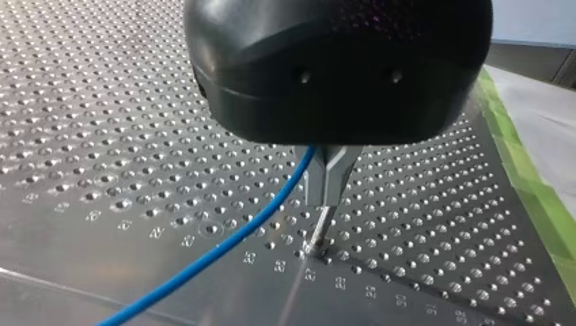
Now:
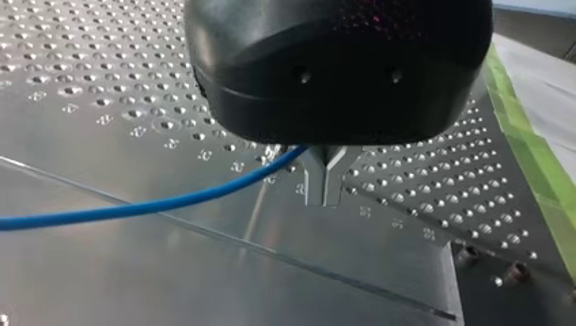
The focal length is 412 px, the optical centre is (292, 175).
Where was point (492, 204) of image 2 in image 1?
[513, 273]
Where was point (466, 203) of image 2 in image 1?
[489, 275]
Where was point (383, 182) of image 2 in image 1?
[412, 264]
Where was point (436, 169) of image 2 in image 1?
[458, 240]
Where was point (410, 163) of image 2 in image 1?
[434, 237]
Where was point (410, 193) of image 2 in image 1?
[438, 272]
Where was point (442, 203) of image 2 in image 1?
[468, 279]
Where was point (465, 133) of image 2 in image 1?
[478, 194]
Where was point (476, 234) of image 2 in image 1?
[503, 310]
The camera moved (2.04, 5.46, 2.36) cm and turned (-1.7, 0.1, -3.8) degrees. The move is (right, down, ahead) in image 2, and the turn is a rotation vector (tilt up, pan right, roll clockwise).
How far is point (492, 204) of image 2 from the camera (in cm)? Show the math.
In image 1: (513, 273)
Lens distortion: small
Corrected for the turn = (513, 273) rotated by (1.7, -0.1, 3.8) degrees = (504, 274)
Shift in y = 274 - 204 = 70 px
Pixels from centre = 274 - 175 = 99 px
Depth = (focal length · move down - pixels from centre · move ahead) / shift = (412 · 5.46 - 99 · 2.36) / 70 = (2249.52 - 233.64) / 70 = 2015.88 / 70 = 28.8 cm
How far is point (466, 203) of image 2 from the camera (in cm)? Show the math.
In image 1: (489, 275)
Lens distortion: small
Corrected for the turn = (489, 275) rotated by (1.7, -0.1, 3.8) degrees = (480, 275)
Shift in y = 275 - 203 = 72 px
Pixels from centre = 275 - 175 = 100 px
Depth = (focal length · move down - pixels from centre · move ahead) / shift = (412 · 5.46 - 100 · 2.36) / 72 = (2249.52 - 236) / 72 = 2013.52 / 72 = 28.0 cm
